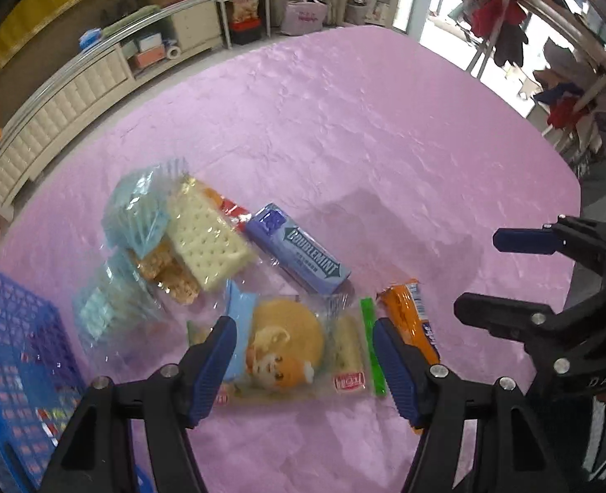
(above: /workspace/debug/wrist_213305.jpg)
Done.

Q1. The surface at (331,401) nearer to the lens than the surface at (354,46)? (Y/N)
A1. Y

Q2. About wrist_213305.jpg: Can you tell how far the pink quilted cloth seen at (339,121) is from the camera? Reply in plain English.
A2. It's about 20.9 cm away.

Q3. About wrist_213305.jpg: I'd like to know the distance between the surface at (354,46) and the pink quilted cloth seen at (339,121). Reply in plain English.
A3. Approximately 20.8 cm.

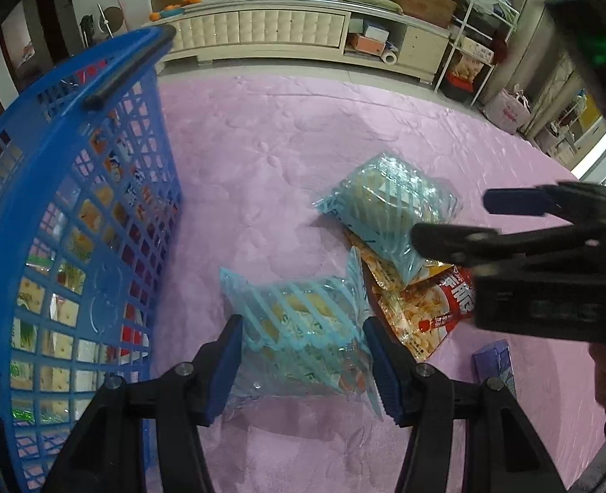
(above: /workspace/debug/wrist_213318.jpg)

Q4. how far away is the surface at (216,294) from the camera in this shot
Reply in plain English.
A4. 13.8 cm.

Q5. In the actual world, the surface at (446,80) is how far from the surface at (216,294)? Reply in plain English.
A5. roughly 159.7 cm

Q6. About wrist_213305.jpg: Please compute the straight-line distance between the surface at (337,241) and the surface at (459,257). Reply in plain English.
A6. It's about 9.2 cm.

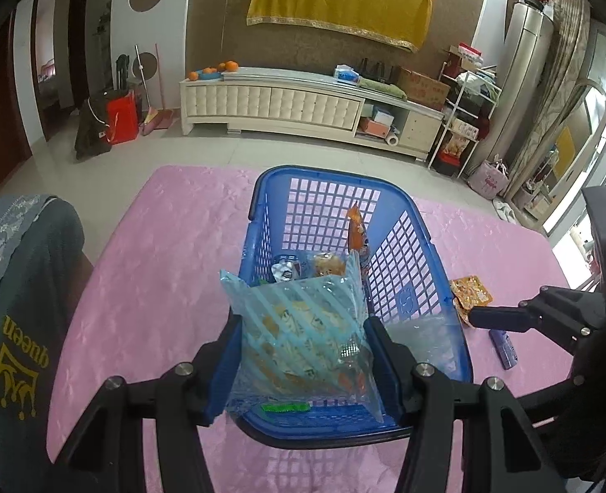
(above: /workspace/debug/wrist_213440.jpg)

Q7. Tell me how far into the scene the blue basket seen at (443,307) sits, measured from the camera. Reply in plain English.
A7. Around 18.9 cm.

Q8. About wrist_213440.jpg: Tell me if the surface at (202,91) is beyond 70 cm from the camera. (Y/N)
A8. Y

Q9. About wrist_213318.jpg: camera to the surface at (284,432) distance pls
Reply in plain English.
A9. The camera is 10.8 cm from the surface at (284,432).

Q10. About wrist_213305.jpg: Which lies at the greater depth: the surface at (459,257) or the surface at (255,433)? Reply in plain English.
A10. My answer is the surface at (459,257).

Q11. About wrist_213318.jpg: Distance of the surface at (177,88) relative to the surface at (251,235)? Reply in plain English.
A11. Approximately 23.5 cm.

